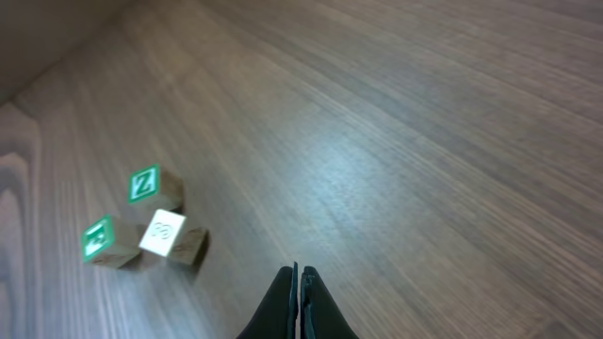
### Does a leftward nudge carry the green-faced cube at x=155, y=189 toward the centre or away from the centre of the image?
away from the centre

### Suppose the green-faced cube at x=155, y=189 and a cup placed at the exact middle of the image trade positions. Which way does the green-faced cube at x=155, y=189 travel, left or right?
right

